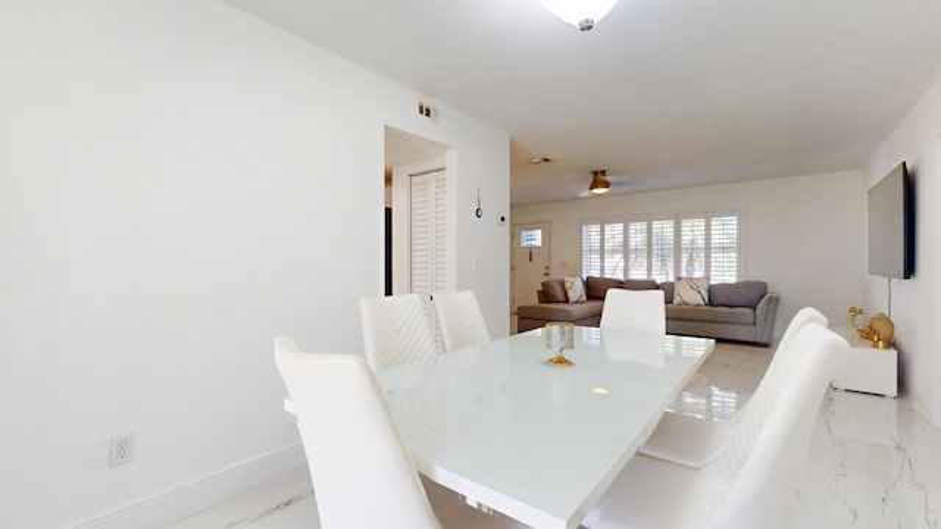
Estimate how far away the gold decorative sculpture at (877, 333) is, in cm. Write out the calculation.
Edge pixels: (855, 330), (894, 330)
True span: about 32.6 cm
Apparent span = 894 - 855 = 39 px
Focal length: about 410 px
Distance = focal length * true span / apparent span = 410 * 32.6 / 39 = 342.7 cm
